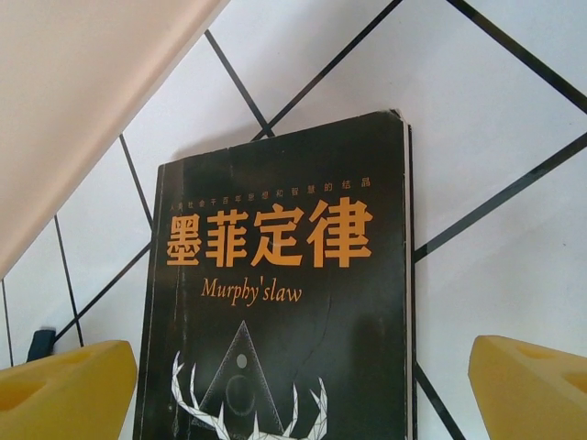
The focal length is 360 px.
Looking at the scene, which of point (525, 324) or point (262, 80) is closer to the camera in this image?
point (525, 324)

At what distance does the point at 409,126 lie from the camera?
0.152 metres

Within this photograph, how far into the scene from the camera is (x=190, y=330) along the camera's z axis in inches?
7.06

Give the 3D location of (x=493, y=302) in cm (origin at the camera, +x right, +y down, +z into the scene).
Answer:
(7.0, 2.7, 12.6)

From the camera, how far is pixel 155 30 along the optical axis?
25.8 centimetres

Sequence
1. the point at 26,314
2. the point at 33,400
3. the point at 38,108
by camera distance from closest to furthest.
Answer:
1. the point at 33,400
2. the point at 38,108
3. the point at 26,314

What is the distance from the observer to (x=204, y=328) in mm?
174

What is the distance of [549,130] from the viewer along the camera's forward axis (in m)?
0.125

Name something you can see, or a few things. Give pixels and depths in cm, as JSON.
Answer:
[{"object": "book", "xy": [284, 293], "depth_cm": 15.4}]

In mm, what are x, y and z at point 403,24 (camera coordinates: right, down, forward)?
(50, -90, 162)

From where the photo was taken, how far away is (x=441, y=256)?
0.452 feet

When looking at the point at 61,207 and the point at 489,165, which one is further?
the point at 61,207

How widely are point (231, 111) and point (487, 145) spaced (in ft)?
0.451

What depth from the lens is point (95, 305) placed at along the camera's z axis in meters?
0.252

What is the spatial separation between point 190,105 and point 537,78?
0.612ft

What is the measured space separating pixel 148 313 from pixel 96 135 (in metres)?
0.179

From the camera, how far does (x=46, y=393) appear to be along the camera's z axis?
2.54 inches
